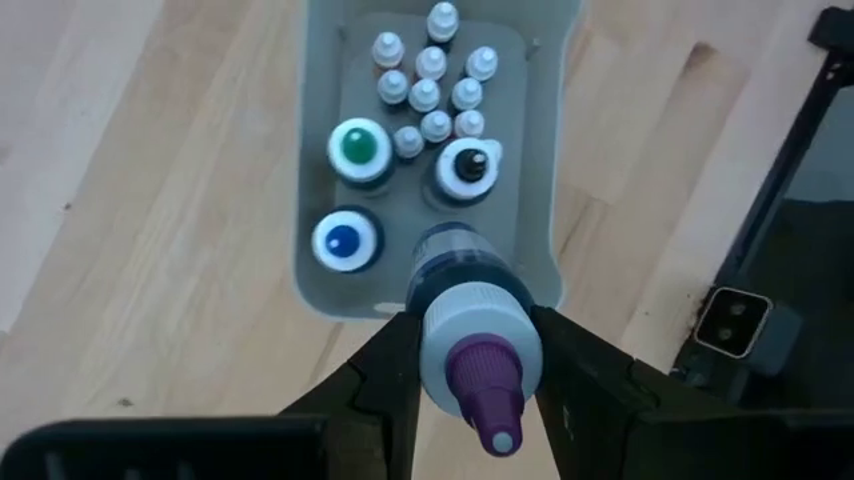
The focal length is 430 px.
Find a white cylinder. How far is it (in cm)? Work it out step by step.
Position in the image: (482, 64)
Edges: (481, 47), (481, 80)
Size in pixels = 80 − 47 = 33 px
Physical size ≈ 1.9 cm
Distance from the camera = focal length × physical size / size in pixels = 430 × 1.9 / 33 = 24.8 cm
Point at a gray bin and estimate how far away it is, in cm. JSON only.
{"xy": [523, 27], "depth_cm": 27.9}
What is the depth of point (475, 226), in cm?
29.9
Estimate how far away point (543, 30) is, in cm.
26.7
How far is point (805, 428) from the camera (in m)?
0.036
